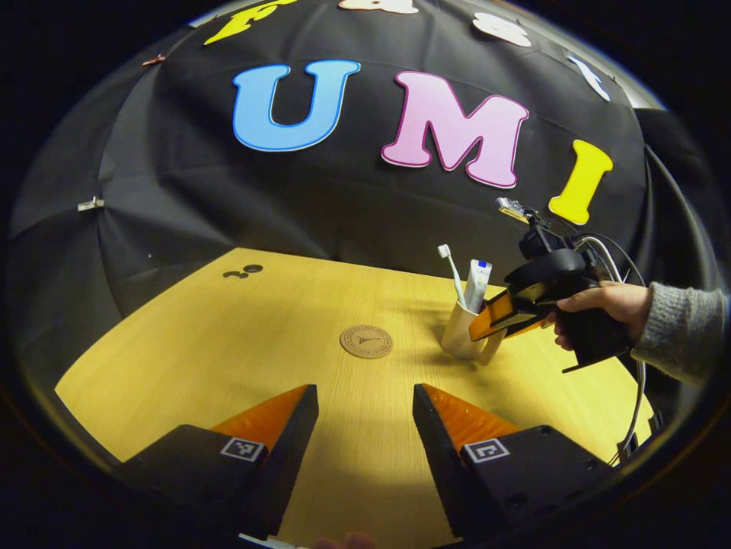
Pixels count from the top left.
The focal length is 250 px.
the cup depth estimate (centimeters): 37.0
coaster (x, y): (366, 341)
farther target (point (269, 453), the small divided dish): no small divided dish visible
